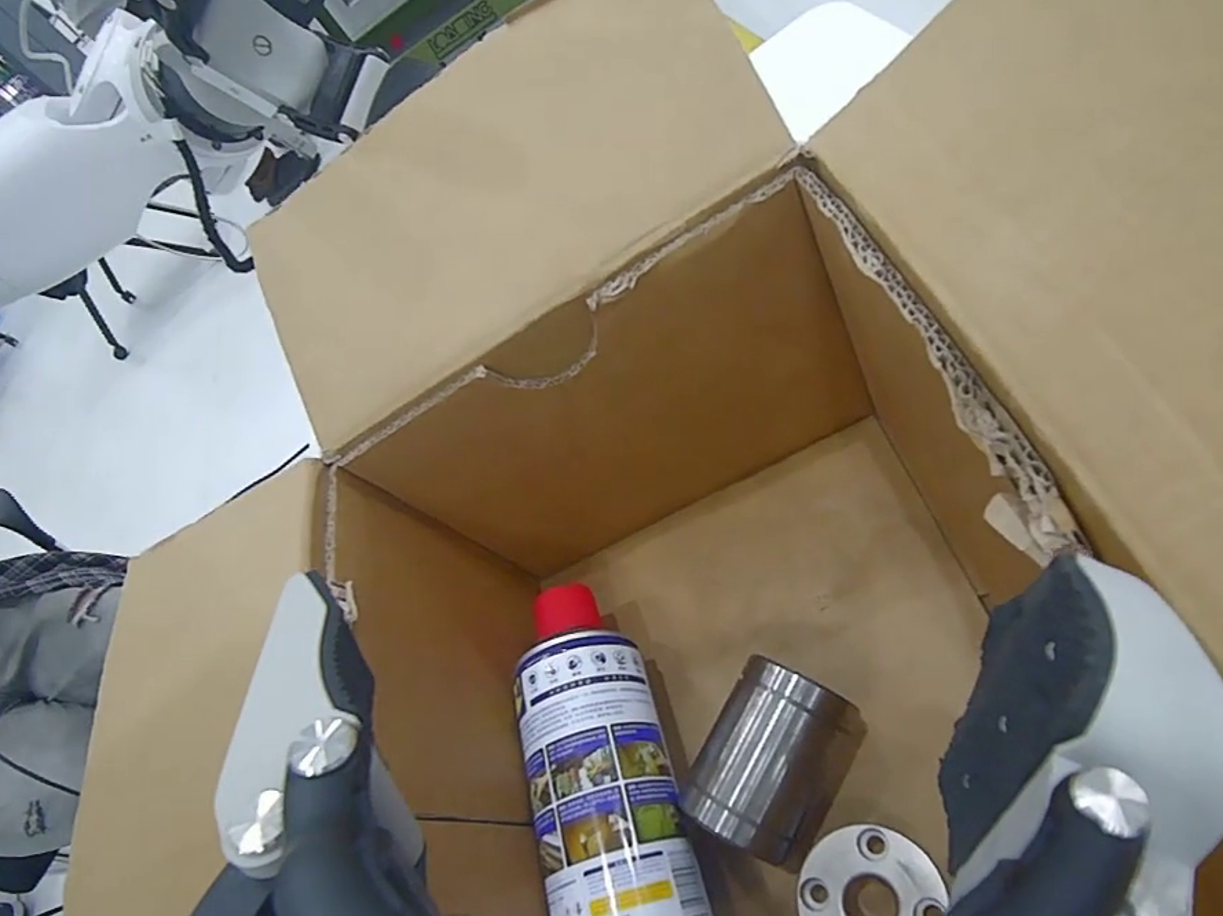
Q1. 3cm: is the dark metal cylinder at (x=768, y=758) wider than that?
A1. yes

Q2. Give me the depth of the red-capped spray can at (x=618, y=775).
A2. Estimated at 26.7cm.

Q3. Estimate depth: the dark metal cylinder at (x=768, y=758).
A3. It's about 25.8cm away.

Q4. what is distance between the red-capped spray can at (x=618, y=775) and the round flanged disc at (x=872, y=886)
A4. They're about 11.0cm apart.

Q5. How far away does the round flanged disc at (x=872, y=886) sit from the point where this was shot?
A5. The camera is 25.3cm from the round flanged disc at (x=872, y=886).

